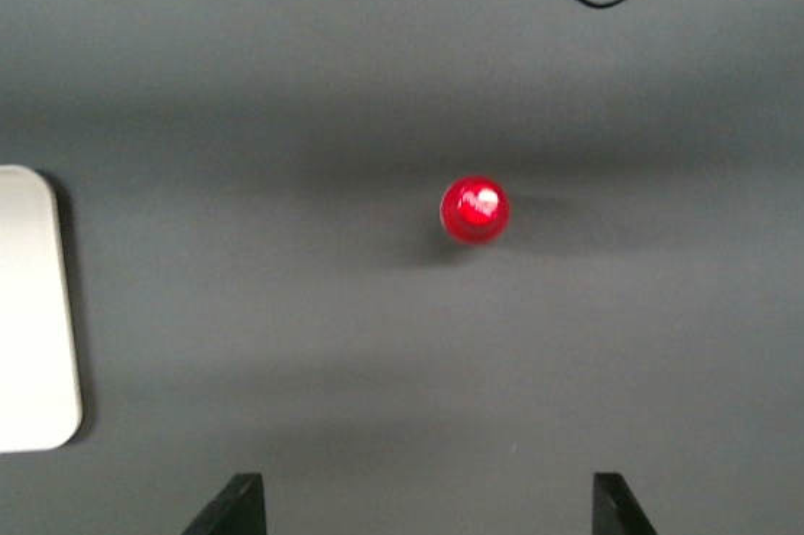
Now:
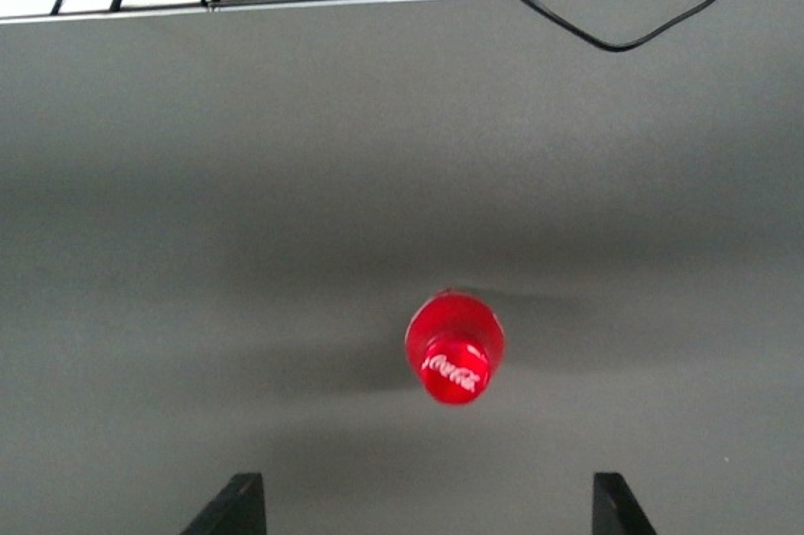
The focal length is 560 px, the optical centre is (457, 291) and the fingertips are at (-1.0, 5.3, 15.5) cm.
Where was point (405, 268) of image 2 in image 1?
[433, 175]
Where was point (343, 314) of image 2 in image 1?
[383, 210]
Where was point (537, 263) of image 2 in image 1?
[537, 172]
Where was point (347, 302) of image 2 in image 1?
[387, 201]
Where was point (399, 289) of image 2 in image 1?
[428, 192]
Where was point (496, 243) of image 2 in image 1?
[505, 156]
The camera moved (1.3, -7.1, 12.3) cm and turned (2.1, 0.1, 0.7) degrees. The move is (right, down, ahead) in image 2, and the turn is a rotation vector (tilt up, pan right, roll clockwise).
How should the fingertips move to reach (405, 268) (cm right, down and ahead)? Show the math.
Match in image 1: (433, 175)
Lens distortion: small
With the camera's turn undone = (433, 175) rotated by (-2.1, -0.1, -0.7) degrees = (431, 197)
Parallax in y = 197 - 268 = -71 px
Pixels from centre = 197 - 291 = -94 px
Depth = (focal length × move down - pixels from centre × move ahead) / parallax = (560 × (-7.1) - (-94) × 12.3) / (-71) = (-3976 - (-1156.2)) / (-71) = -2819.8 / (-71) = 39.7 cm
Right of the camera = (x - centre x) × depth / focal length = (405 - 457) × 39.7 / 560 = -3.7 cm
Down from the camera = (y - centre y) × depth / focal length = (268 - 291) × 39.7 / 560 = -1.6 cm
Offset = (right, down, depth) - fingertips = (-3.7, -1.6, 39.7) - (-1.0, 5.3, 15.5) = (-2.7, -6.9, 24.2) cm
Would the fingertips close on that exact spot? no
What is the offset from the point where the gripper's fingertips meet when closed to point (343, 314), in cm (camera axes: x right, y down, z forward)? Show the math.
Match in image 1: (383, 210)
Lens distortion: small
With the camera's turn undone = (383, 210) rotated by (-2.1, -0.1, -0.7) degrees = (381, 232)
Parallax in y = 232 - 314 = -82 px
Pixels from centre = 232 - 291 = -59 px
Depth = (focal length × move down - pixels from centre × move ahead) / parallax = (560 × (-7.1) - (-59) × 12.3) / (-82) = (-3976 - (-725.7)) / (-82) = -3250.3 / (-82) = 39.6 cm
Right of the camera = (x - centre x) × depth / focal length = (343 - 457) × 39.6 / 560 = -8.1 cm
Down from the camera = (y - centre y) × depth / focal length = (314 - 291) × 39.6 / 560 = 1.6 cm
Offset = (right, down, depth) - fingertips = (-8.1, 1.6, 39.6) - (-1.0, 5.3, 15.5) = (-7.1, -3.7, 24.1) cm
Would the fingertips close on that exact spot? no
